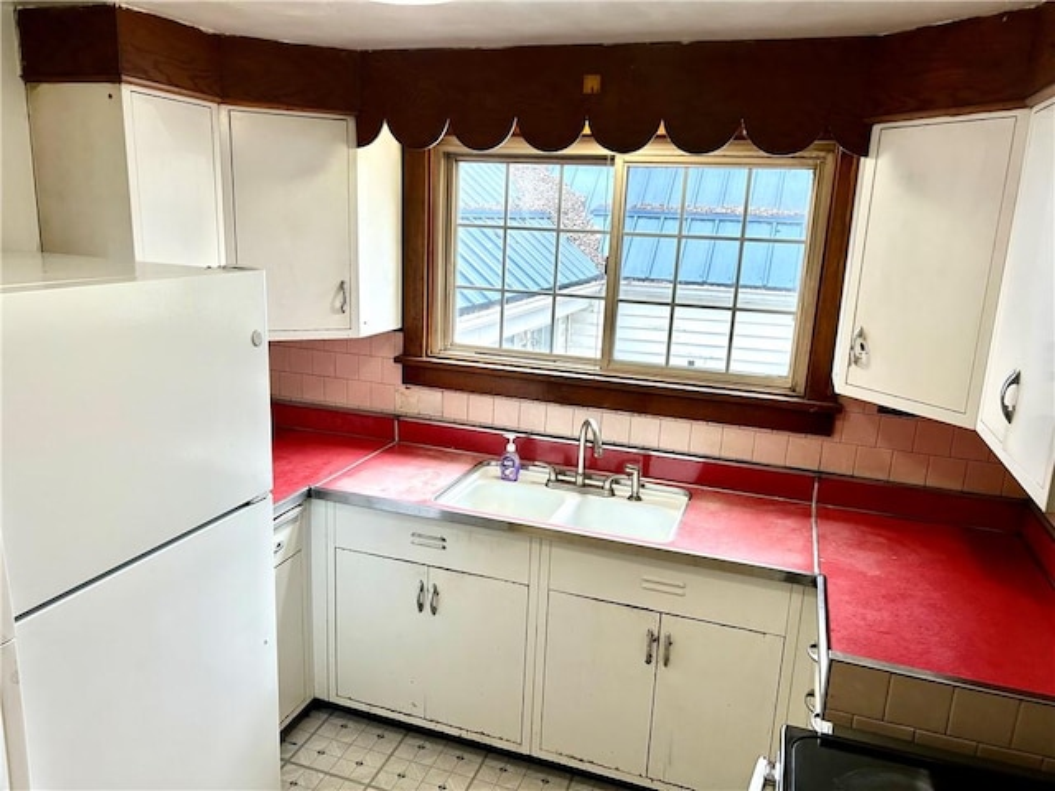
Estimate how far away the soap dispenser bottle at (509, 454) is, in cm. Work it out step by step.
Opposite edges: (507, 433), (511, 481)
Real span ≈ 16.6 cm
Span in pixels = √((511 - 507)² + (481 - 433)²) = 48 px
Focal length ≈ 770 px
Depth = focal length × real span / span in pixels = 770 × 16.6 / 48 = 266.3 cm
